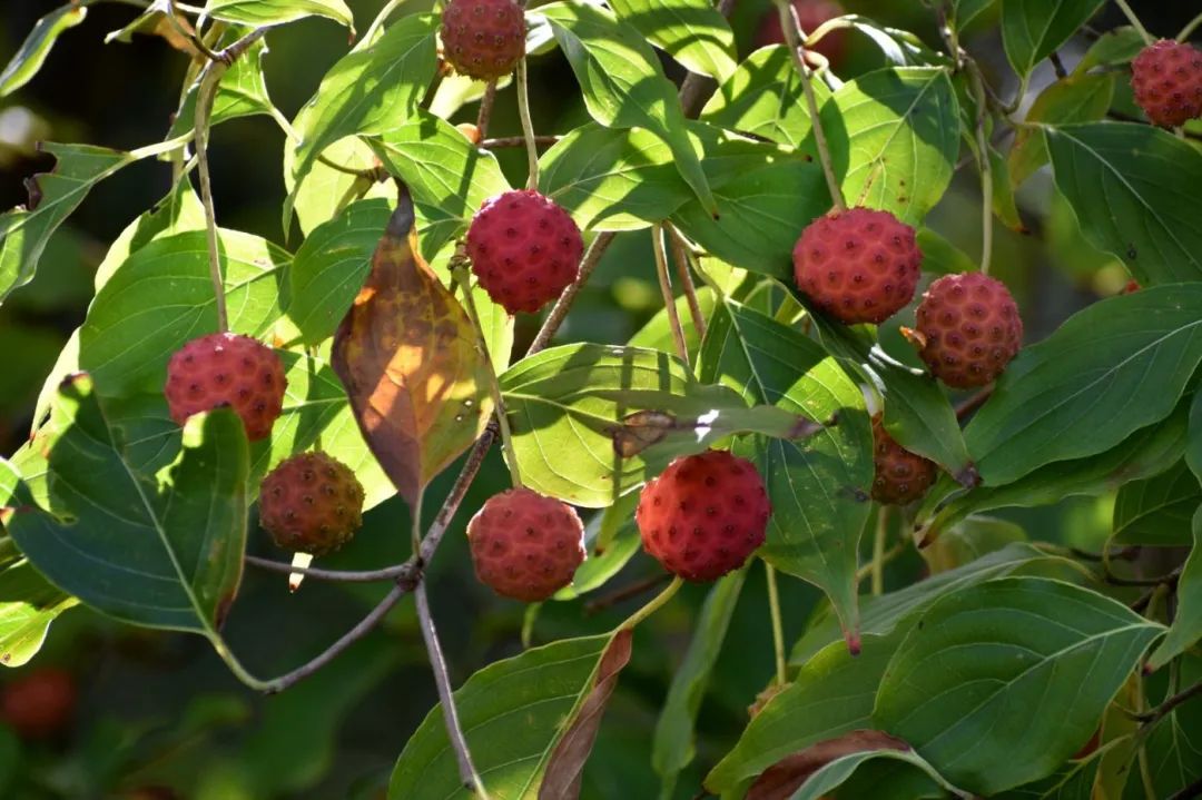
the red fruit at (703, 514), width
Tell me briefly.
Around 0.8 inches, I'd say.
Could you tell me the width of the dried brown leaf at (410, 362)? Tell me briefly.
1.0 inches, roughly.
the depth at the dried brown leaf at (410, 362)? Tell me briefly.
Close to 15.9 inches.
